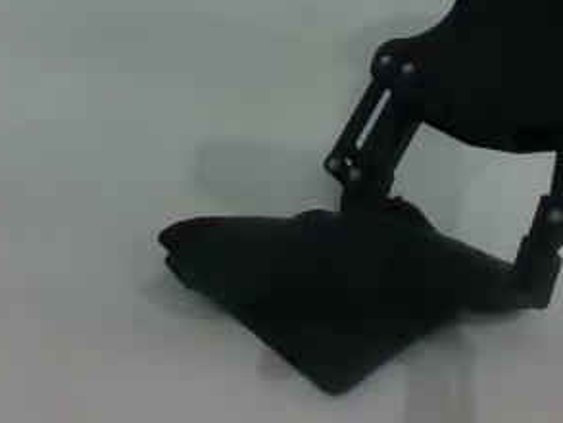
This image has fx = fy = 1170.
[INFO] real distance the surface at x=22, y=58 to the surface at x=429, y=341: 28.9 centimeters
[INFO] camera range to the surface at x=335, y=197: 56.9 centimeters
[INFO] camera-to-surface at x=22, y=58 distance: 64.4 centimeters
